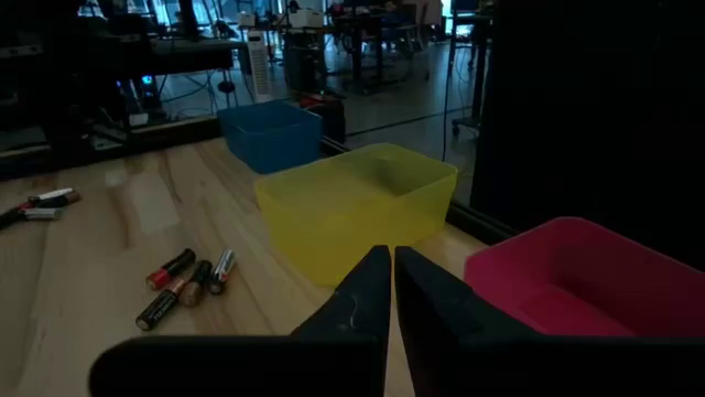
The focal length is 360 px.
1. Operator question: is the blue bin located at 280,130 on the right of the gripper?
No
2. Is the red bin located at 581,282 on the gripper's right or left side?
Right
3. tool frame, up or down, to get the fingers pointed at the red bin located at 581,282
Down
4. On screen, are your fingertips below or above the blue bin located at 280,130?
Below
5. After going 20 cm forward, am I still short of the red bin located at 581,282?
No
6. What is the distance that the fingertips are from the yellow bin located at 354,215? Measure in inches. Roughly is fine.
~8 in
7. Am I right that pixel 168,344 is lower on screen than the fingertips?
Yes
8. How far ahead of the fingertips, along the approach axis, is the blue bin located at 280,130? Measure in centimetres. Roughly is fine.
~43 cm
